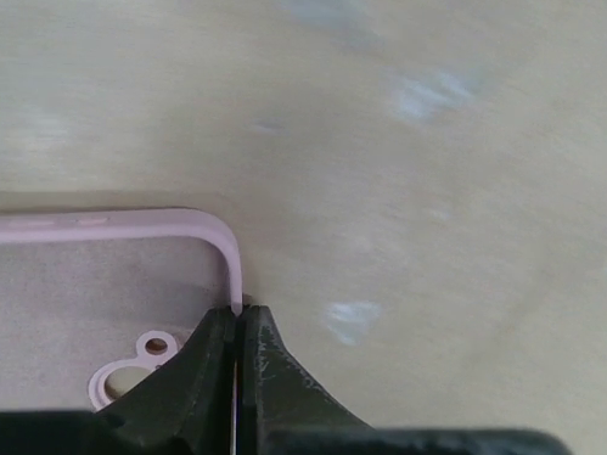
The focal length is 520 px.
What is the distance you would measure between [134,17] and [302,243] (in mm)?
70

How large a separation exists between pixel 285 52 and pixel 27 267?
8.7 cm

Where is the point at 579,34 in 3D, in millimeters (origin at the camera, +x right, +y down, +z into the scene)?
(66, -46, 129)

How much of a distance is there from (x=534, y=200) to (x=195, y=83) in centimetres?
9.7

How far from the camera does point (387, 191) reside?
0.141 meters

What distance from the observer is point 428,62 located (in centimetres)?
12.7

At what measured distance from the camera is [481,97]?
13.3 centimetres

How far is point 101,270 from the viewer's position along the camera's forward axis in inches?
5.44

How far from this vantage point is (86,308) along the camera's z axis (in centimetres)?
14.3

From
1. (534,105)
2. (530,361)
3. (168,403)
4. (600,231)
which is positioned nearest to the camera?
(168,403)

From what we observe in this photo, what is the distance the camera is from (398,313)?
0.161 metres

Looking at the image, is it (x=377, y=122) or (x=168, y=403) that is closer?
(x=168, y=403)

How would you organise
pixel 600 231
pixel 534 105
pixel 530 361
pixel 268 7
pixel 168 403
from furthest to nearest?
pixel 530 361
pixel 600 231
pixel 534 105
pixel 268 7
pixel 168 403

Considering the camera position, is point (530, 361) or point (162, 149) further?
point (530, 361)

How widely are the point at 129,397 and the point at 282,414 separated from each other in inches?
1.01

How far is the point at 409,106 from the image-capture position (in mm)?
131

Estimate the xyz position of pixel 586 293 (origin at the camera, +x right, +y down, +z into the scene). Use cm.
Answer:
(8.8, 2.1, 16.9)

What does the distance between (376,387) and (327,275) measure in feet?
0.162

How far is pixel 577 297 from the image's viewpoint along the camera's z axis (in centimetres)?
16.9

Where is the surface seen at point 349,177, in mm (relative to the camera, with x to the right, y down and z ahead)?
(12, -13, 137)

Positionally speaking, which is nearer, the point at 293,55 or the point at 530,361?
the point at 293,55

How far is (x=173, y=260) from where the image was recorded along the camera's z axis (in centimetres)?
14.0

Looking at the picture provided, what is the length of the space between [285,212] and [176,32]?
5.2 centimetres
